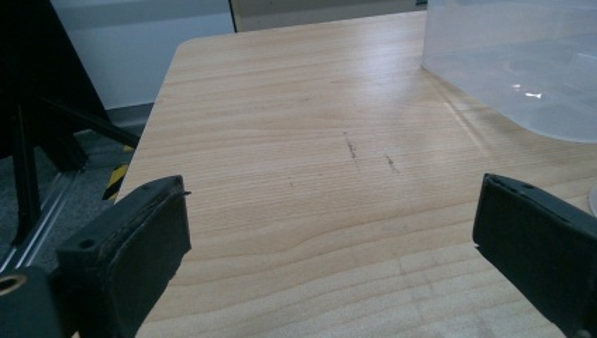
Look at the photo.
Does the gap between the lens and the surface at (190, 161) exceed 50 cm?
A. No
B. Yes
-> A
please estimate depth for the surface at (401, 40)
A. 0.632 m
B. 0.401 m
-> B
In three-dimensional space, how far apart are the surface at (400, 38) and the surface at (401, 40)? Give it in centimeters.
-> 0.7 cm.
